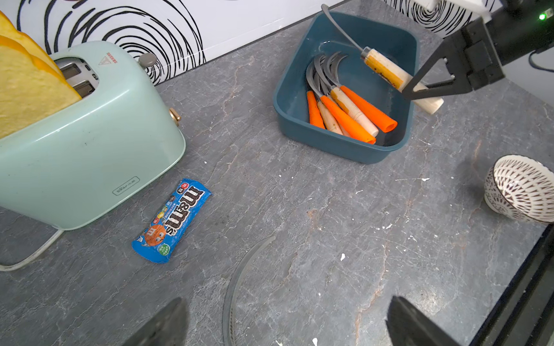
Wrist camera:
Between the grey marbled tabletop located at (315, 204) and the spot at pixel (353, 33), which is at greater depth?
spot at pixel (353, 33)

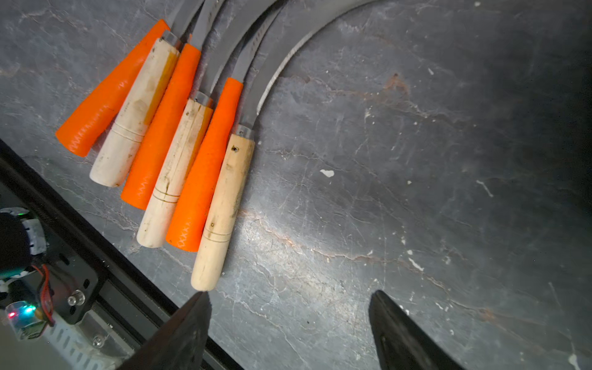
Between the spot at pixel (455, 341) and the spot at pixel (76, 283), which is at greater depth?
spot at pixel (76, 283)

